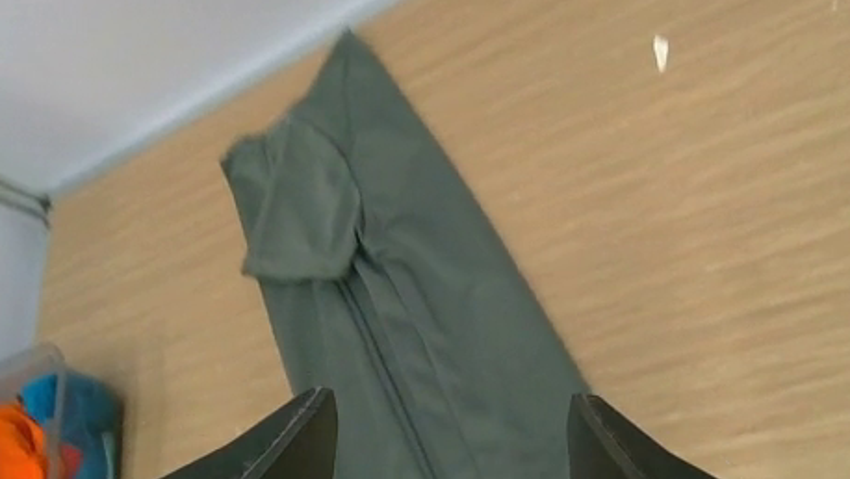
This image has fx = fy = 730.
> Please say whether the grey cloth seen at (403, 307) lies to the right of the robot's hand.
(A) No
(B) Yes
(A)
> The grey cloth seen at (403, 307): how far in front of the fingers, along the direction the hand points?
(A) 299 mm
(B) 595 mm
(A)
